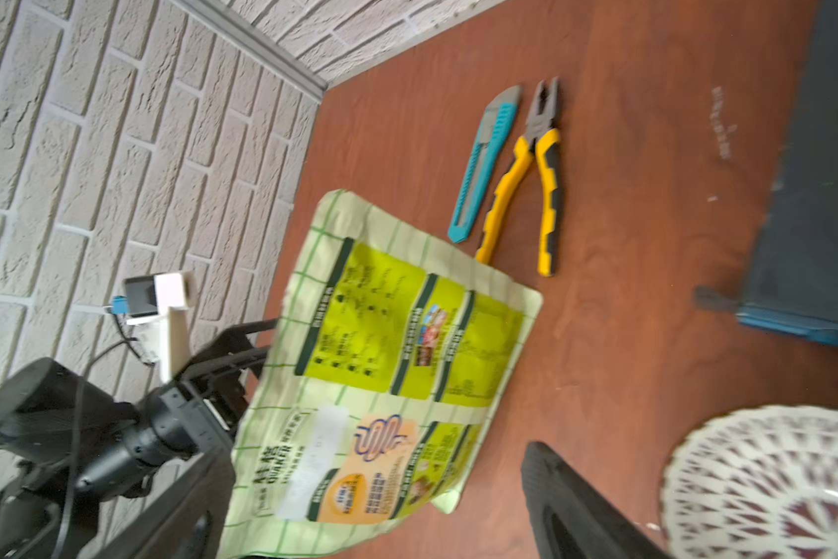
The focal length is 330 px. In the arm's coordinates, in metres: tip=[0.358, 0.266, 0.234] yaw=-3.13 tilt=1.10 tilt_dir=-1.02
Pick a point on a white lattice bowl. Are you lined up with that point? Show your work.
White lattice bowl: at (769, 476)
Where the gripper would land if it went straight down: (604, 445)
Error right in the picture ~ 0.076 m
Error up in the picture ~ -0.011 m
Picture right, in the arm's axes = (cos(yaw), sin(yaw)) = (cos(-3.13), sin(-3.13)) = (-1.000, -0.012)
Picture up, in the arm's axes = (-sin(yaw), cos(yaw)) = (0.012, -1.000)
Move = error right * picture right + error up * picture up = 0.076 * (-1.000, -0.012) + (-0.011) * (0.012, -1.000) = (-0.076, 0.010) m
Target = tip + move = (0.358, 0.266) + (-0.076, 0.010) = (0.282, 0.276) m
Distance to move = sqrt((-0.076)**2 + 0.010**2) = 0.077 m
Lined up (within 0.02 m)? 0.077 >= 0.02, so no
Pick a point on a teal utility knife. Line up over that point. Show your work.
Teal utility knife: at (501, 110)
Where the gripper would land if it went straight down: (604, 445)
Error right in the picture ~ -0.022 m
Error up in the picture ~ 0.302 m
Picture right, in the arm's axes = (cos(yaw), sin(yaw)) = (cos(-3.13), sin(-3.13)) = (-1.000, -0.012)
Picture up, in the arm's axes = (-sin(yaw), cos(yaw)) = (0.012, -1.000)
Move = error right * picture right + error up * picture up = -0.022 * (-1.000, -0.012) + 0.302 * (0.012, -1.000) = (0.026, -0.302) m
Target = tip + move = (0.358, 0.266) + (0.026, -0.302) = (0.384, -0.036) m
Distance to move = sqrt(0.026**2 + (-0.302)**2) = 0.303 m
Lined up already (within 0.02 m)? 0.303 >= 0.02, so no
